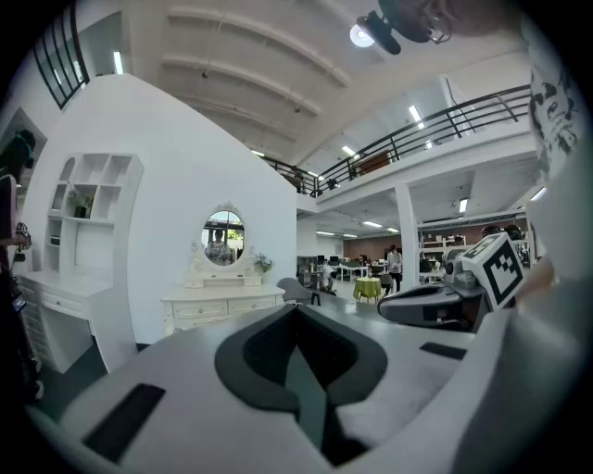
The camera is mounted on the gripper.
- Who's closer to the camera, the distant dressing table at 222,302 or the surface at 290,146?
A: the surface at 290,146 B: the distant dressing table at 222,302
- B
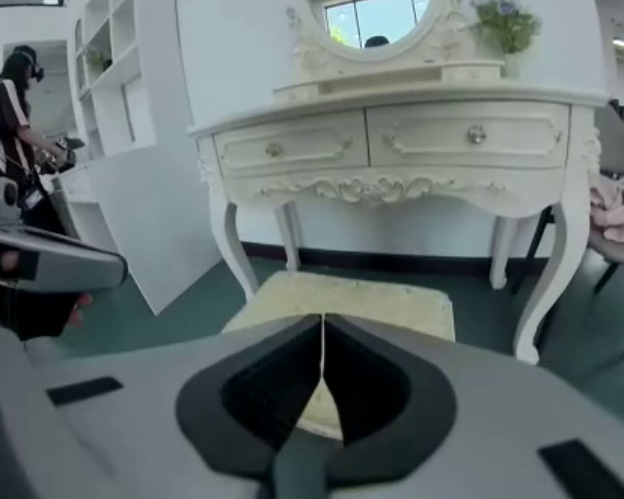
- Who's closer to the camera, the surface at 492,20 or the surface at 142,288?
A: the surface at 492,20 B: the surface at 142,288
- A
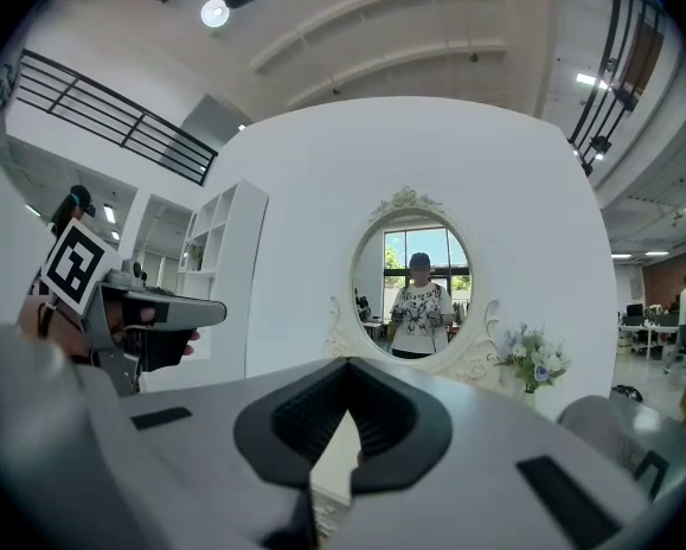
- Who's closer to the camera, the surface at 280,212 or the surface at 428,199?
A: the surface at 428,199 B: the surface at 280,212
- A
